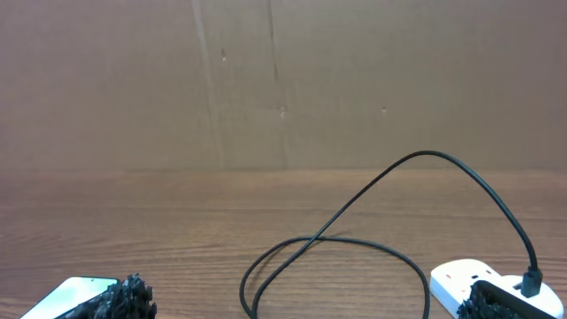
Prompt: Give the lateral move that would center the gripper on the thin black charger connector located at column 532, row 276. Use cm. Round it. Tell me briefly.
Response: About 16 cm to the right.

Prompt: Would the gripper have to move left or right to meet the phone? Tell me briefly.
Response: From what I can see, left.

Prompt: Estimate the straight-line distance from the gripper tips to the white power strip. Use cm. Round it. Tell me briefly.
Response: Looks like 27 cm.

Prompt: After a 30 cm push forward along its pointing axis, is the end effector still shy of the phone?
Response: No.

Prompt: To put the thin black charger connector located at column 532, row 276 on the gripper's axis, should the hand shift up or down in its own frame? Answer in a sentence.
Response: Move down.

